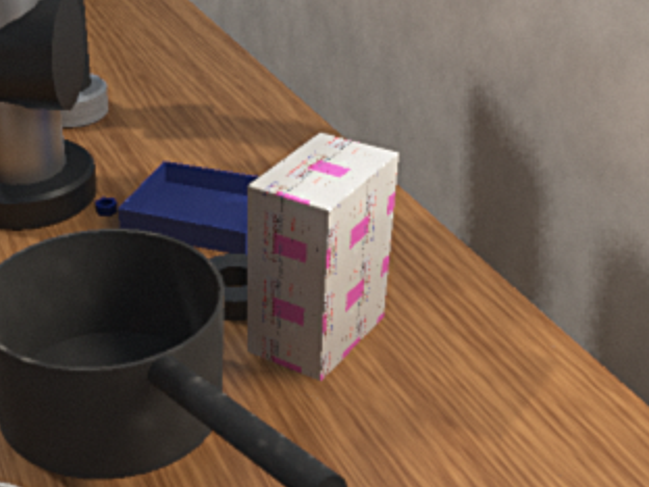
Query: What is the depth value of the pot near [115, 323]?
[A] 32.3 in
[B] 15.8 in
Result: [A]
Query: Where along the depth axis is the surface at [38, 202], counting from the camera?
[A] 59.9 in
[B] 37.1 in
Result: [B]
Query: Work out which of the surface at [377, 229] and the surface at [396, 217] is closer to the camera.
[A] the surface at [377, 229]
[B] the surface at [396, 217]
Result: [A]
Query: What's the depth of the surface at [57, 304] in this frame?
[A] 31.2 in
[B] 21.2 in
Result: [A]
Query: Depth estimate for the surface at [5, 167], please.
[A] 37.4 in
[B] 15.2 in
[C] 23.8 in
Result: [A]
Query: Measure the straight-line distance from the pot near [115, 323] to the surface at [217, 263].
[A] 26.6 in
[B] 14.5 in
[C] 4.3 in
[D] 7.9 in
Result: [C]
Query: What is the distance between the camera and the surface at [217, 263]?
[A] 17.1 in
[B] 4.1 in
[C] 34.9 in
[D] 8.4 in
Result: [C]
